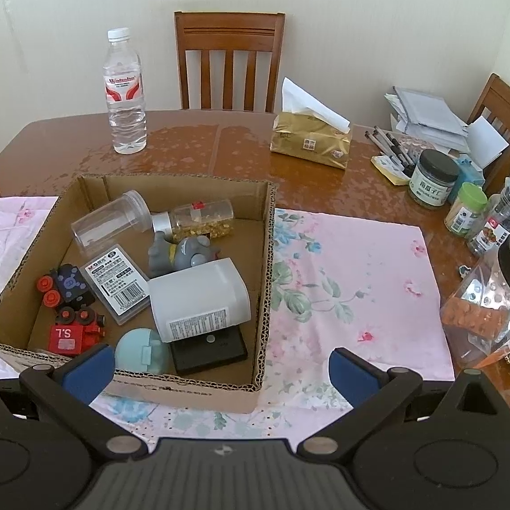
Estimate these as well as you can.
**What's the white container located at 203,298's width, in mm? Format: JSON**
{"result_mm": 82}

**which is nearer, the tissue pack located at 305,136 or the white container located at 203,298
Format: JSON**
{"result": "white container"}

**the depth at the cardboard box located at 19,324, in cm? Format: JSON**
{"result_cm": 29.5}

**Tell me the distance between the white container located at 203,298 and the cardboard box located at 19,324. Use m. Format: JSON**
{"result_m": 0.197}

